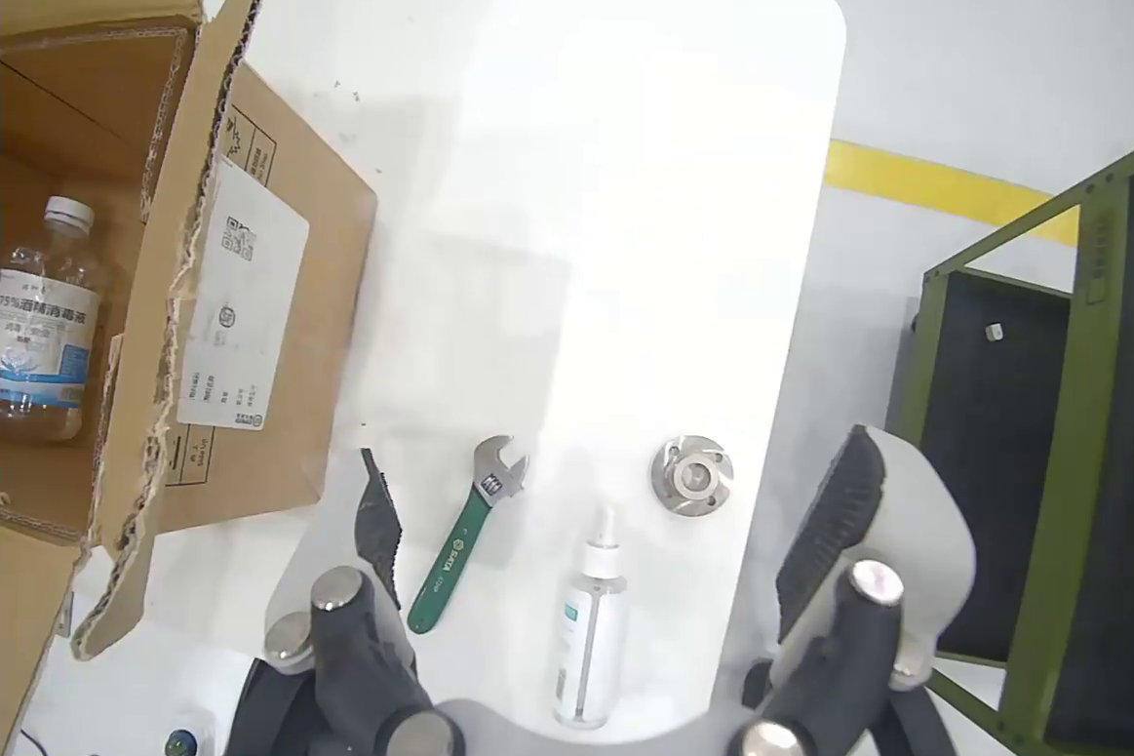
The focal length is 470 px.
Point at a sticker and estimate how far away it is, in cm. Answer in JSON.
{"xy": [254, 249], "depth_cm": 22.0}
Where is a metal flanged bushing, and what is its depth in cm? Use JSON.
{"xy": [690, 471], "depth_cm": 30.9}
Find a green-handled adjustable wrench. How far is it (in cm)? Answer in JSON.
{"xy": [495, 482], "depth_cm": 32.8}
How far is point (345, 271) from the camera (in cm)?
31.4
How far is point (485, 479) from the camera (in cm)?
32.8
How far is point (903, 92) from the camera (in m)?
0.99
